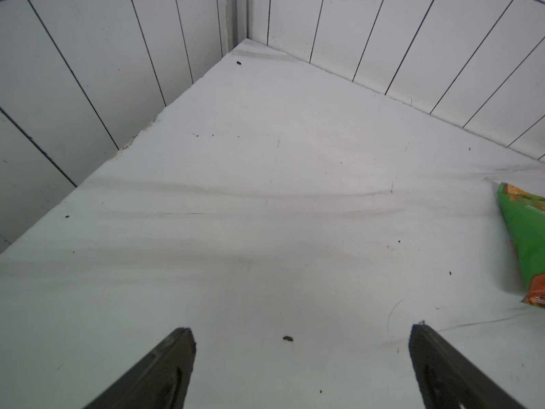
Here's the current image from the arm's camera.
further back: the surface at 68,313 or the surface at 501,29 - The surface at 501,29.
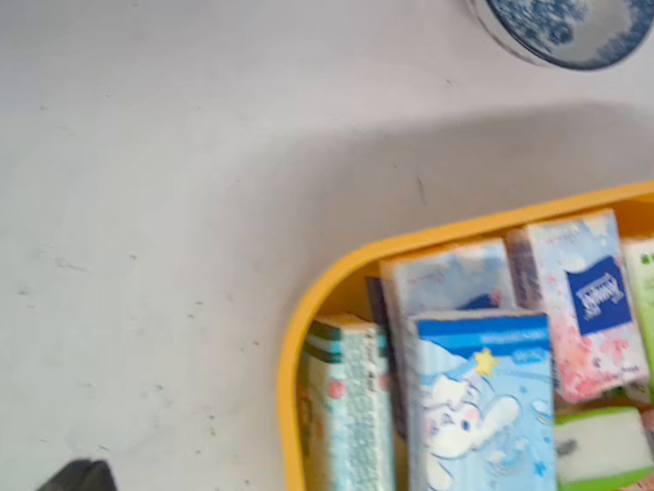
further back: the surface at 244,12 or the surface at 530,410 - The surface at 244,12.
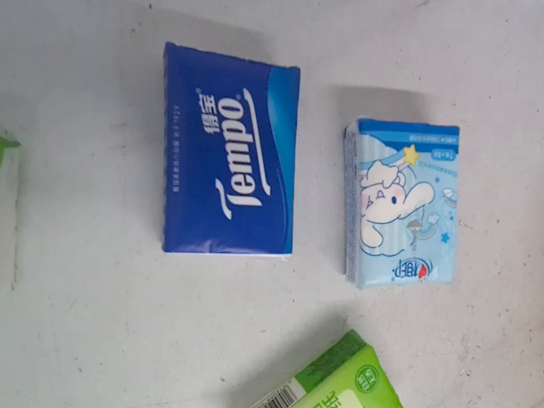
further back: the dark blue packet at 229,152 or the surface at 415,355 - The surface at 415,355.
